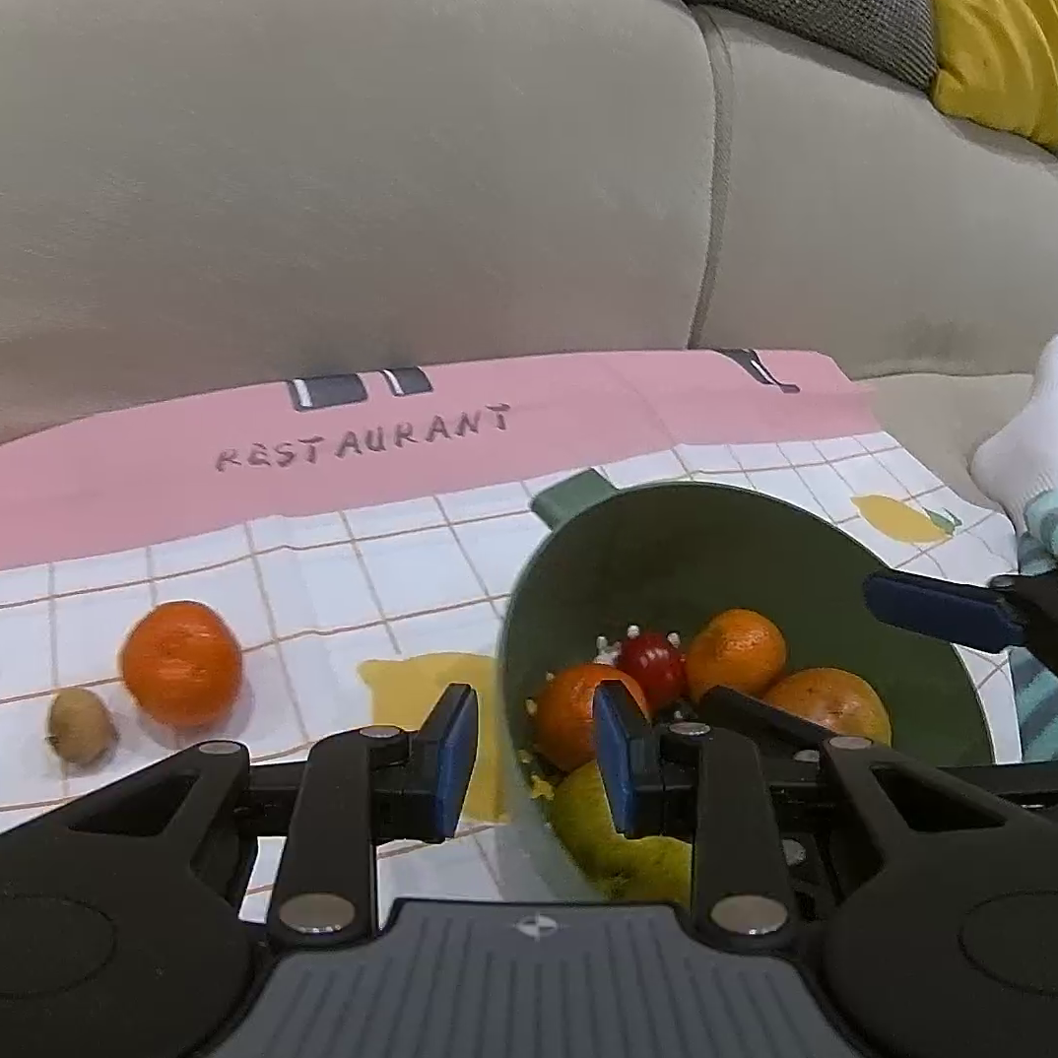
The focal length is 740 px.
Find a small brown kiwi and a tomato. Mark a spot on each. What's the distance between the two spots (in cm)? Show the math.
Small brown kiwi: at (80, 731), depth ≈ 22.1 cm
Tomato: at (649, 656), depth ≈ 29.7 cm
Gap across the image ≈ 21.2 cm
Depth gap = 29.7 - 22.1 = 7.6 cm
Straight-line distance = √(gap across the image² + depth gap²) = √(21.2² + 7.6²) = 22.5 cm
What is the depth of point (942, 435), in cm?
58.4
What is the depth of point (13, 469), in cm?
31.6
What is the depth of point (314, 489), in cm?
35.8
